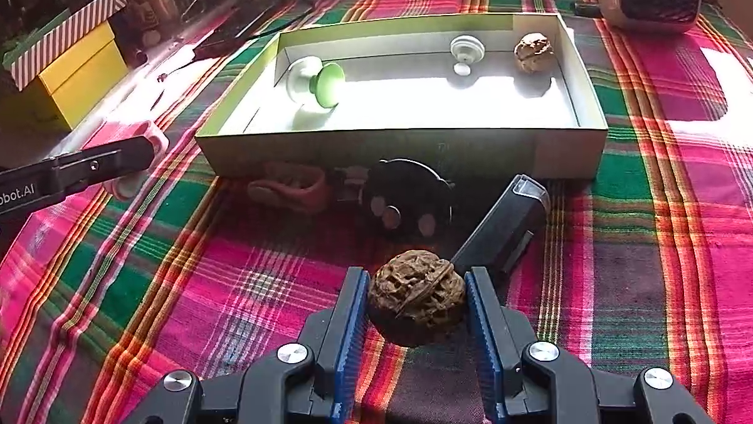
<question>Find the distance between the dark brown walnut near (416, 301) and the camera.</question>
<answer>About 4.1 inches.</answer>
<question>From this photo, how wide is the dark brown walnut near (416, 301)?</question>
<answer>About 1.1 inches.</answer>
